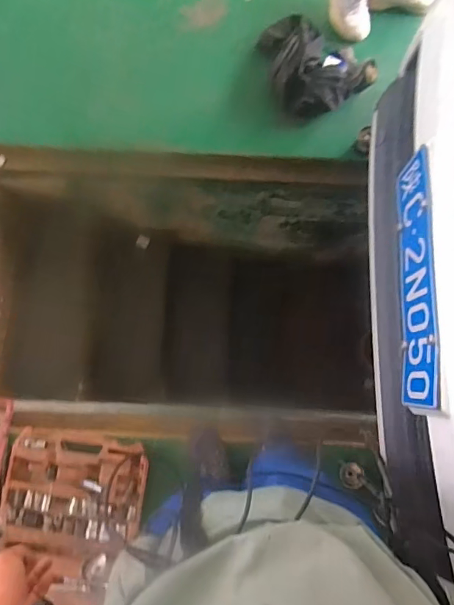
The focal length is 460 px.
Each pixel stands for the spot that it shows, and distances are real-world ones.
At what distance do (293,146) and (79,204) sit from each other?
3.008 ft

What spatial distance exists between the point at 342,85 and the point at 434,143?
799mm

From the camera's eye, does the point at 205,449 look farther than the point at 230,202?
No

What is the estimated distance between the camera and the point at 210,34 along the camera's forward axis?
1540 mm

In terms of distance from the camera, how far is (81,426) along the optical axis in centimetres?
140.4

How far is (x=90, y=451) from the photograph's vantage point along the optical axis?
1.312 m

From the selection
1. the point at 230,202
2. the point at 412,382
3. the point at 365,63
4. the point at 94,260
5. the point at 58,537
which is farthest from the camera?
the point at 94,260

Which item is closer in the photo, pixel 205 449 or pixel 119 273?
pixel 205 449

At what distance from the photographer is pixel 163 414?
4.858 ft

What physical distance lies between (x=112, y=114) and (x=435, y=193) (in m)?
1.306

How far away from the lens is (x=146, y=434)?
1378 millimetres

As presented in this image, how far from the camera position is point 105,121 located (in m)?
1.687

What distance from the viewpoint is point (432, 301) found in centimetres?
72.8

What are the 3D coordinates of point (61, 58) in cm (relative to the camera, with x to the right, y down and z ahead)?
(-58.0, -85.6, 160.5)

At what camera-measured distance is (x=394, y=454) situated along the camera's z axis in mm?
956

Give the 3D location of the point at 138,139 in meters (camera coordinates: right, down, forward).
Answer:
(-0.327, -0.602, 1.685)

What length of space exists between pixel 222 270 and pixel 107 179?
0.668 metres

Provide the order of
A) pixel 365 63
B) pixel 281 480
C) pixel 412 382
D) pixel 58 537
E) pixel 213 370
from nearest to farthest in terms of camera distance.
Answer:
pixel 281 480, pixel 412 382, pixel 58 537, pixel 365 63, pixel 213 370

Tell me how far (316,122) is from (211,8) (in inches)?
21.58

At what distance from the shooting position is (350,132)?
1.441m

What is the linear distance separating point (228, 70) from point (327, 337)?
4.645 feet

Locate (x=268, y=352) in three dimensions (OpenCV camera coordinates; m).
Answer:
(0.227, 0.270, 2.484)
